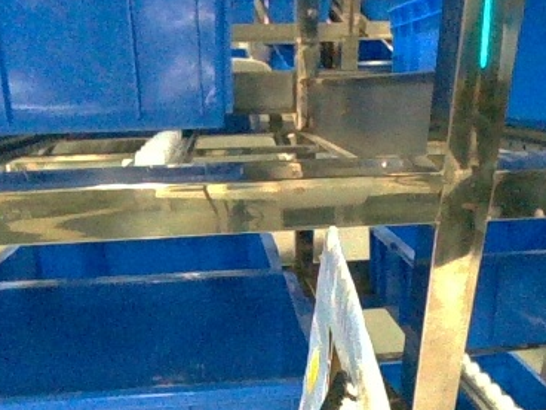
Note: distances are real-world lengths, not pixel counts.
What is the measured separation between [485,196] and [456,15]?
0.119 m

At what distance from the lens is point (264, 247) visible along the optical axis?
119.8 cm

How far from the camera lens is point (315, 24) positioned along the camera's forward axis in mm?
1039

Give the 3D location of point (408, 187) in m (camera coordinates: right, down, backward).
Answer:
(0.089, -0.011, -0.391)

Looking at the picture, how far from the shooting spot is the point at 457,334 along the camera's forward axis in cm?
45.0

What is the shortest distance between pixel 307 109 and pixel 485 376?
0.527m

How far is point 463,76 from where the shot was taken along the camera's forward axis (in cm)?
37.2

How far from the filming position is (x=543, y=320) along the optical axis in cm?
106.9

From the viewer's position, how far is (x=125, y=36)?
664 millimetres

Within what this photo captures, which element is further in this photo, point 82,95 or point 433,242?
point 82,95

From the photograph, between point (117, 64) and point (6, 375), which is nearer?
point (117, 64)

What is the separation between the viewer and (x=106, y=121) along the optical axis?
68.7 centimetres

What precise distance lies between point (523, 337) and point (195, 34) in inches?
31.62

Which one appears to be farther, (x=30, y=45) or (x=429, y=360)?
(x=30, y=45)

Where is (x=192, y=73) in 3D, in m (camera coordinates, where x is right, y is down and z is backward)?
(-0.088, -0.144, -0.683)

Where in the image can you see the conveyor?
(260, 193)

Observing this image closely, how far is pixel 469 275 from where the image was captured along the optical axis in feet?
1.406

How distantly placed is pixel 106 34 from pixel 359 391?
0.640 metres
